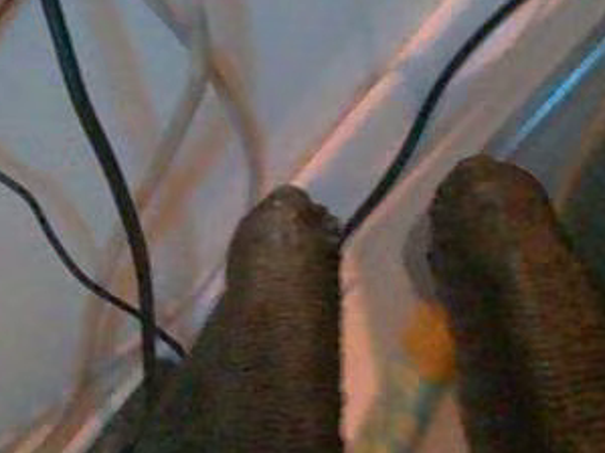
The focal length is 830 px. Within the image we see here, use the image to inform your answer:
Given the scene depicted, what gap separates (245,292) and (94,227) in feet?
1.071

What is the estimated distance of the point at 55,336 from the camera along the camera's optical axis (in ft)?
1.383

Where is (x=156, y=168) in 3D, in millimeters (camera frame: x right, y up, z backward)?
(-62, 24, -351)

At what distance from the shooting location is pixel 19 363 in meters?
0.428

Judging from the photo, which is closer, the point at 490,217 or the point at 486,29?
the point at 490,217

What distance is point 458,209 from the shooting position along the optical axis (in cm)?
9.0

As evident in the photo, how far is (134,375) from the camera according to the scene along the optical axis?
434 mm

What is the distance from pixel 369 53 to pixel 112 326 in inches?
7.29

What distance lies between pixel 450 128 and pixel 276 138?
8.4 centimetres

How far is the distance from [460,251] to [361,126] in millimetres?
314

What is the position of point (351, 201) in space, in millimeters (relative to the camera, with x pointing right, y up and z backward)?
(24, 12, -404)

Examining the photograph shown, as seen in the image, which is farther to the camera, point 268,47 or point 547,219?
point 268,47

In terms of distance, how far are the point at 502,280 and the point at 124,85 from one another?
313mm

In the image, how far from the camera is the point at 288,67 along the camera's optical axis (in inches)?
15.06

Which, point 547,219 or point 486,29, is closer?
point 547,219

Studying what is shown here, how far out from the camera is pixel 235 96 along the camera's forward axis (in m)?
0.383

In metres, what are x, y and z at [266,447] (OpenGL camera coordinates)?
(-0.003, -0.017, -0.065)

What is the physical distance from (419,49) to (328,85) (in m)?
0.047

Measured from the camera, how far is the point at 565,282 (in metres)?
0.074

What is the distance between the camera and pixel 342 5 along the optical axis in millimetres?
372

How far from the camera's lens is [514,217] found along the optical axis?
0.084 meters
